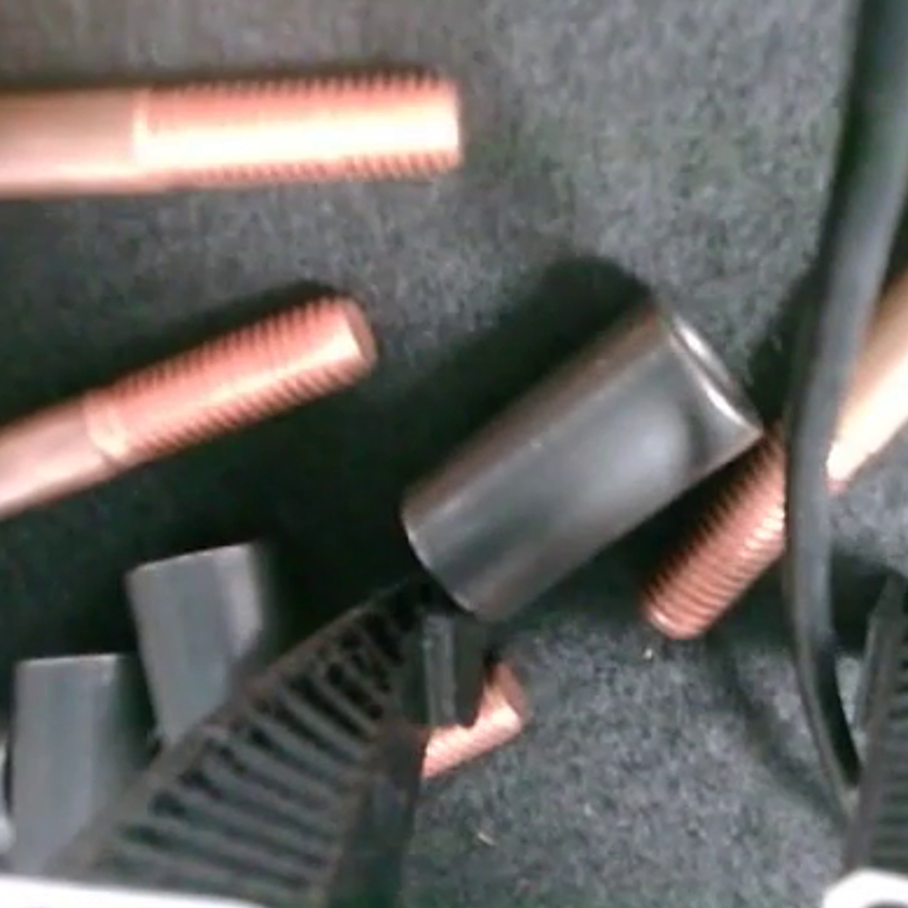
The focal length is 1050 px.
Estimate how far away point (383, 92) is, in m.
0.106
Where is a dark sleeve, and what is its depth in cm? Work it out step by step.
Location: (582, 456)
Edges: (424, 568), (720, 359)
Size in pixels = sqrt((720 - 424)**2 + (568 - 359)**2) = 362 px
Physical size ~ 4.0 cm
Distance from the camera = focal length * physical size / size in pixels = 1050 * 4.0 / 362 = 11.6 cm
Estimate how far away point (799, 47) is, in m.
0.107
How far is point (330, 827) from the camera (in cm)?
8.6
